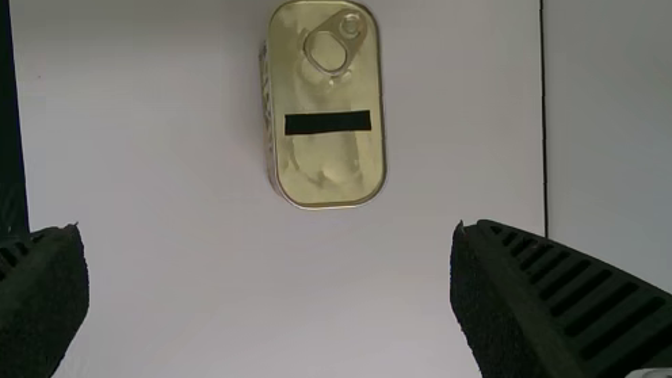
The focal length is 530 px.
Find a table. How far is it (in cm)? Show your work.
Position in the image: (172, 286)
Endpoints: (30, 204), (542, 204)
Size in pixels = 542 − 30 = 512 px
True size ≈ 29.6 cm
Distance = focal length × true size ÷ size in pixels = 530 × 29.6 ÷ 512 = 30.6 cm
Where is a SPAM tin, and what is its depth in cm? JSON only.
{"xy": [328, 171], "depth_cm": 25.7}
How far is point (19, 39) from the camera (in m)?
0.271
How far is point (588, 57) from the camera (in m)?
0.294
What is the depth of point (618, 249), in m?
0.289
